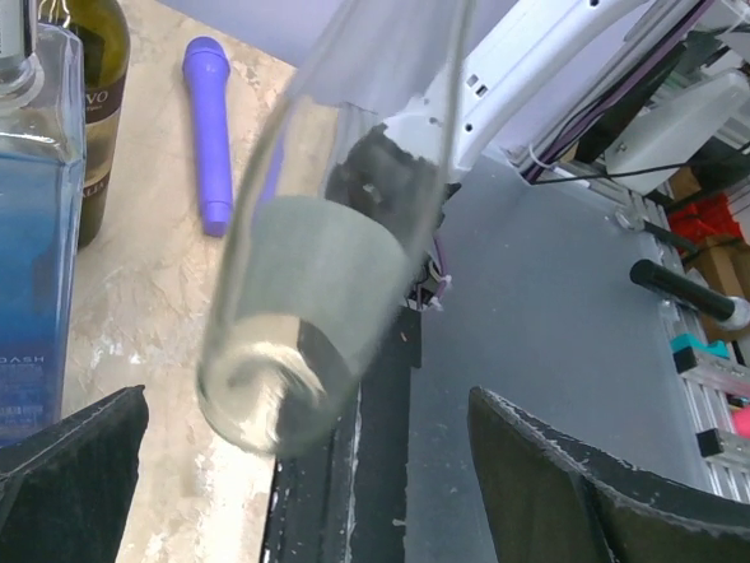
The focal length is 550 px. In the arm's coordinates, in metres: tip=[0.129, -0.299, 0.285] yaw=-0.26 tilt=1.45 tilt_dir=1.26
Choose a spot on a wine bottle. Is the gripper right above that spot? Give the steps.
Wine bottle: pixel (107, 66)
Going straight down, the gripper lands at: (156, 561)
Error right in the picture ≈ -0.095 m
Error up in the picture ≈ 0.223 m
Picture right, in the arm's axes = (cos(yaw), sin(yaw)) = (cos(-0.26), sin(-0.26)) = (0.966, -0.257)
Picture up, in the arm's axes = (-sin(yaw), cos(yaw)) = (0.257, 0.966)
Move = error right · picture right + error up · picture up = -0.095 · (0.966, -0.257) + 0.223 · (0.257, 0.966) = (-0.034, 0.240) m
New position = tip + move = (0.129, -0.299) + (-0.034, 0.240) = (0.095, -0.059) m
Length of the move = √((-0.034)² + 0.240²) = 0.242 m
Lined up (within 0.02 m)? 0.242 ≥ 0.02, so no
